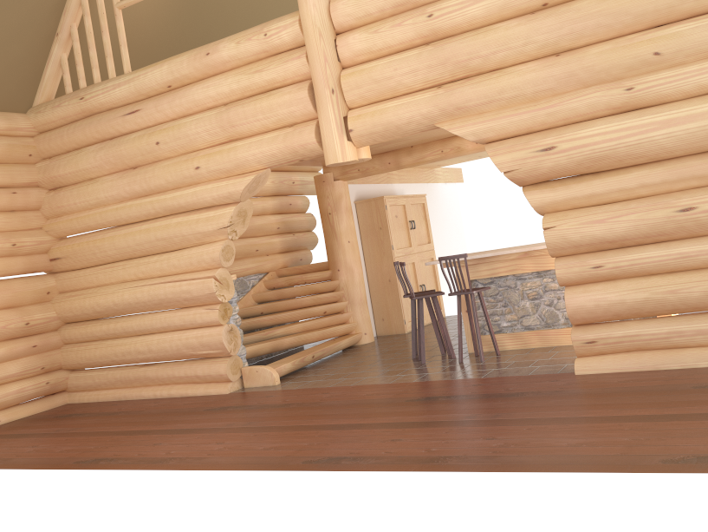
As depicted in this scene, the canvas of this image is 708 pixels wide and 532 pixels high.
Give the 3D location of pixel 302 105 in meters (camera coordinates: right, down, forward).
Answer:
(-0.62, -1.90, 9.07)

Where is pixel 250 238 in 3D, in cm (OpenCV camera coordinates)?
(-174, -47, 1289)

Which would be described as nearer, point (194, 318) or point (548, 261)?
point (548, 261)

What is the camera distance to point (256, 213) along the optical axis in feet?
43.1

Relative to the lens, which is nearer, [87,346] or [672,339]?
[672,339]

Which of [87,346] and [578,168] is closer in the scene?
[578,168]

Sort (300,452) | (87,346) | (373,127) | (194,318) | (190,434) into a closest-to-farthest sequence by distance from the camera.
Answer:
(300,452), (190,434), (373,127), (194,318), (87,346)

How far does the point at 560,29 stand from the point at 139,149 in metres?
5.74

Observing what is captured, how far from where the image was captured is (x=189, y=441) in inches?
296

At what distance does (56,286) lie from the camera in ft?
37.9

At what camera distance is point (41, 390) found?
1107cm

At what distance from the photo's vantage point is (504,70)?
793cm

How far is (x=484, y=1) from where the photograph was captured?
7947mm

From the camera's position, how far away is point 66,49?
11.2 metres

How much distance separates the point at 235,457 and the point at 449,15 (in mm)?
5003

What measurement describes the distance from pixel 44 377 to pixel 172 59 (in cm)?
498

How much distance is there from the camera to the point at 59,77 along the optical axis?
37.3 feet

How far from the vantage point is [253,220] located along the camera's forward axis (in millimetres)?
12967

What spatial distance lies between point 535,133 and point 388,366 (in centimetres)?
374

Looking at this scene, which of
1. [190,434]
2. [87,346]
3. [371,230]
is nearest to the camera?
[190,434]

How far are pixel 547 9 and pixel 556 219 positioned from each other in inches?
83.3

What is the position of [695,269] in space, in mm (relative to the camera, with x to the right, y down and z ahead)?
(3203, 31, 7292)

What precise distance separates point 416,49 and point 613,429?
461cm
